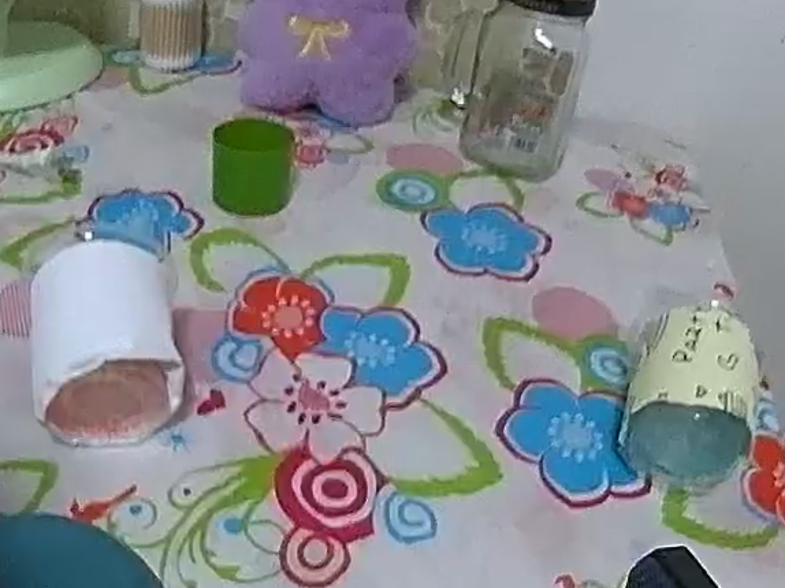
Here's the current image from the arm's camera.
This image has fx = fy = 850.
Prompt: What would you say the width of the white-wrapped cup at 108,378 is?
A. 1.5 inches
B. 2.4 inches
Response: B

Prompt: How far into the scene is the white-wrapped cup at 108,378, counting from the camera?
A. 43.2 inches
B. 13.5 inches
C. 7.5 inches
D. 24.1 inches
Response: B

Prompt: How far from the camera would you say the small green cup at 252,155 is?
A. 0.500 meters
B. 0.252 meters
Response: A

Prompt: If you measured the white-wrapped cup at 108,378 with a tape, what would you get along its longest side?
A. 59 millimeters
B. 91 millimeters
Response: B

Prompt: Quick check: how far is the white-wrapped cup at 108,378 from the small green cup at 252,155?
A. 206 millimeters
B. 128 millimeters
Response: A

